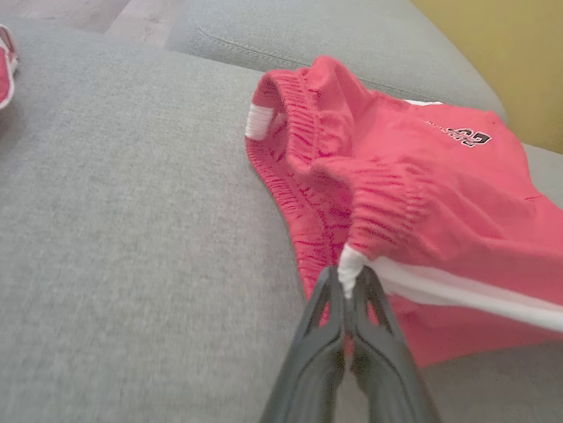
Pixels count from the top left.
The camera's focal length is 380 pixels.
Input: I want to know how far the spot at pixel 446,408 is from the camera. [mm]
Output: approx. 148 mm
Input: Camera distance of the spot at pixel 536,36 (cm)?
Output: approx. 65.1 cm
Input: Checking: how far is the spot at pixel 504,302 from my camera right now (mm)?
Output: approx. 130 mm
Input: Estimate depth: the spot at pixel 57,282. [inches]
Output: approx. 6.4 in
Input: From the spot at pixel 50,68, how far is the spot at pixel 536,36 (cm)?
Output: approx. 75.5 cm
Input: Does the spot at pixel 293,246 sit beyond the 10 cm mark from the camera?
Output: yes
